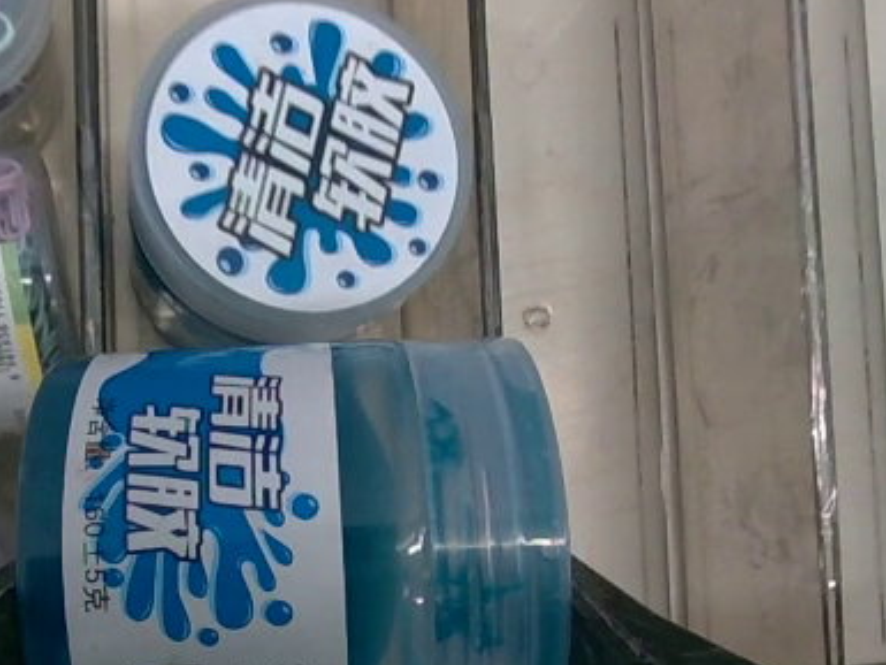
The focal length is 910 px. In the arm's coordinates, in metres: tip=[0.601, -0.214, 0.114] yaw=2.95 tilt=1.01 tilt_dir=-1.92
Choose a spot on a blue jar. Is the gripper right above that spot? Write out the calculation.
Blue jar: pixel (288, 558)
Where the gripper would land: (307, 563)
Error right in the picture ≈ -0.011 m
Error up in the picture ≈ 0.002 m
Picture right, in the arm's axes = (cos(yaw), sin(yaw)) = (cos(2.95), sin(2.95)) = (-0.982, 0.190)
Picture up, in the arm's axes = (-sin(yaw), cos(yaw)) = (-0.190, -0.982)
Move = error right · picture right + error up · picture up = -0.011 · (-0.982, 0.190) + 0.002 · (-0.190, -0.982) = (0.010, -0.004) m
Target = tip + move = (0.601, -0.214) + (0.010, -0.004) = (0.611, -0.218) m
Length of the move = √(0.010² + (-0.004)²) = 0.011 m
Lined up (within 0.02 m)? 0.011 < 0.02, so yes
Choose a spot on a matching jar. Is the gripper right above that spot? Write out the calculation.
Matching jar: pixel (300, 166)
Where the gripper would land: (307, 563)
Error right in the picture ≈ 0.000 m
Error up in the picture ≈ 0.072 m
Picture right, in the arm's axes = (cos(yaw), sin(yaw)) = (cos(2.95), sin(2.95)) = (-0.982, 0.190)
Picture up, in the arm's axes = (-sin(yaw), cos(yaw)) = (-0.190, -0.982)
Move = error right · picture right + error up · picture up = 0.000 · (-0.982, 0.190) + 0.072 · (-0.190, -0.982) = (-0.014, -0.071) m
Target = tip + move = (0.601, -0.214) + (-0.014, -0.071) = (0.587, -0.285) m
Length of the move = √((-0.014)² + (-0.071)²) = 0.072 m
Lined up (within 0.02 m)? 0.072 ≥ 0.02, so no
